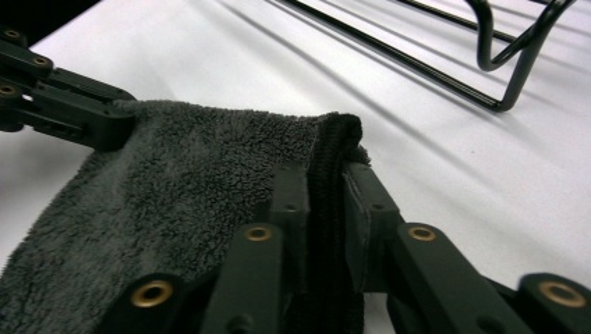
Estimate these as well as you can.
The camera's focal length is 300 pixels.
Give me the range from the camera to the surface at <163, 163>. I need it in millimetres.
Roughly 126 mm.
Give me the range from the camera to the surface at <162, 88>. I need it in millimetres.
Roughly 192 mm.
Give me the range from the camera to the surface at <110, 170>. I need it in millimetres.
Roughly 137 mm.
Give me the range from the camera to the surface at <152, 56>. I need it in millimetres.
Roughly 216 mm.
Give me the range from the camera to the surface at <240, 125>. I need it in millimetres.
Roughly 123 mm.
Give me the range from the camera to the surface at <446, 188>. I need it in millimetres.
Roughly 106 mm.
